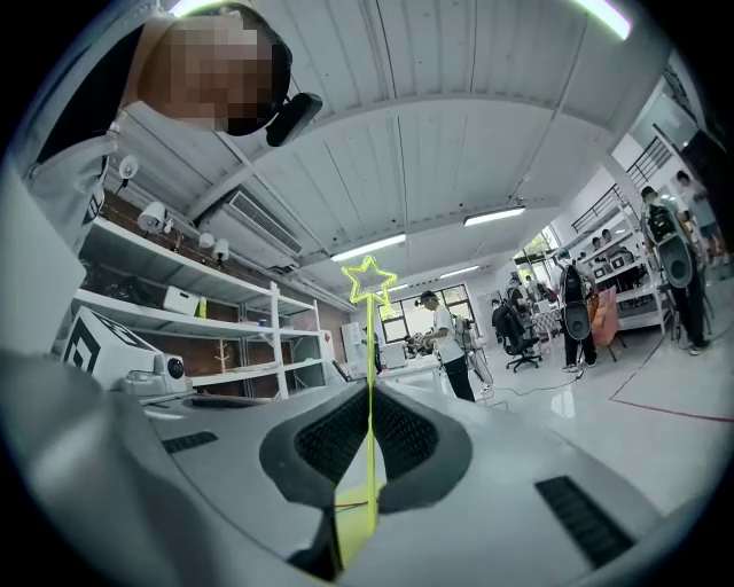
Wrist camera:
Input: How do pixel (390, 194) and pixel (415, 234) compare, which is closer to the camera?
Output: pixel (390, 194)
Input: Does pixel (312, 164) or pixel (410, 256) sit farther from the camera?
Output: pixel (410, 256)
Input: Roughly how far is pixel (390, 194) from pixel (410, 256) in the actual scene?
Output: ~1.98 m
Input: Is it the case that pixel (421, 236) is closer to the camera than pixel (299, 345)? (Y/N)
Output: N
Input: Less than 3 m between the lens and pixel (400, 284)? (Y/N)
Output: N
